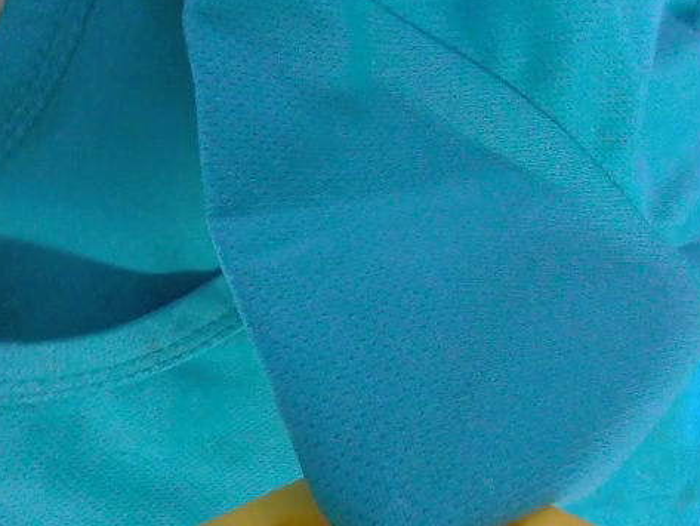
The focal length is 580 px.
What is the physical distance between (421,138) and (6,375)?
10.1 centimetres

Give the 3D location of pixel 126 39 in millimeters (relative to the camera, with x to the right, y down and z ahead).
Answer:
(-45, -45, 120)

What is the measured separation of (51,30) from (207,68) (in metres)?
0.031

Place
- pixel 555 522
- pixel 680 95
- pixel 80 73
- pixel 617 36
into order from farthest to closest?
pixel 680 95, pixel 617 36, pixel 80 73, pixel 555 522

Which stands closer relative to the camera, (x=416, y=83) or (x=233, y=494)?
(x=416, y=83)

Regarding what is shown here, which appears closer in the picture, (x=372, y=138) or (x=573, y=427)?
(x=573, y=427)

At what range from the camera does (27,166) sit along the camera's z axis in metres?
0.119

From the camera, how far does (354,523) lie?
2.78 inches

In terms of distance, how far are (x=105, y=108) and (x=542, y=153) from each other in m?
0.096

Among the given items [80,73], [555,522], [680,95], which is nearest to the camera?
[555,522]

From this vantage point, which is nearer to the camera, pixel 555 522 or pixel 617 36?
pixel 555 522

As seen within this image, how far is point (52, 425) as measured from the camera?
13.4cm

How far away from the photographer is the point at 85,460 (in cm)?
13.9

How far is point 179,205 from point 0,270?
1.47 inches

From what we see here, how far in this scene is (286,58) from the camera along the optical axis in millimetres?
123

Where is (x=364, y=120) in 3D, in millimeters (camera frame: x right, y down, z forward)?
(3, -30, 124)

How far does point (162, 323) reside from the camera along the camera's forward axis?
0.136 metres

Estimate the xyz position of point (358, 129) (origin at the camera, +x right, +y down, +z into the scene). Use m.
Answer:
(0.002, -0.028, 0.122)

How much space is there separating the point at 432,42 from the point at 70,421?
0.399 feet

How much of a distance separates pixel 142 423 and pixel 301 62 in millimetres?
92

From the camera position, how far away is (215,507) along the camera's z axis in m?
0.152

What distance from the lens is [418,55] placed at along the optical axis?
5.32 inches

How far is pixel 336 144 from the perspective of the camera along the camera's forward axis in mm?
118
